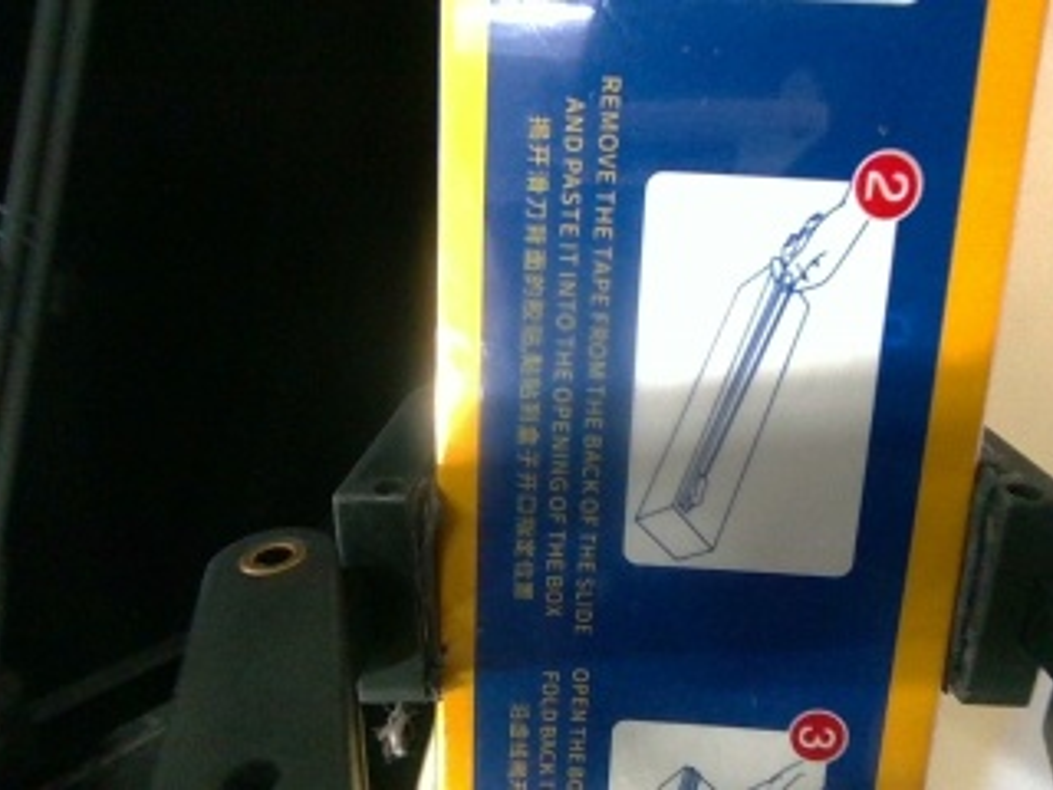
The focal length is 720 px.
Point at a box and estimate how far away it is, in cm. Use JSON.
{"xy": [732, 166], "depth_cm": 7.1}
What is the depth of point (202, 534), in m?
0.988
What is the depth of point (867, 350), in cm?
7.3
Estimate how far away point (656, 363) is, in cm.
7.4
